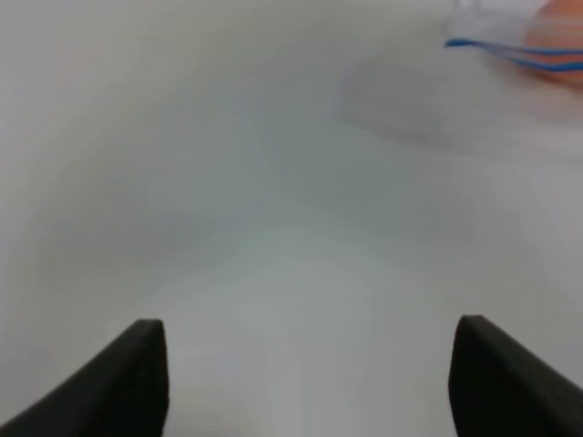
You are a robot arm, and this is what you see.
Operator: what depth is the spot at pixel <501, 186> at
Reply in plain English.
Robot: 338 mm or so.
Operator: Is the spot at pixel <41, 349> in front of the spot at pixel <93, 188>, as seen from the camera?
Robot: Yep
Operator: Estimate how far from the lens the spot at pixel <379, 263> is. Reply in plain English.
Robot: It's 305 mm away.
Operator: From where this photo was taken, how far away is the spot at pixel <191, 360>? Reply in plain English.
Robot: I'd say 273 mm.
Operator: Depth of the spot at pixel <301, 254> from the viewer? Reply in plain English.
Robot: 308 mm or so.
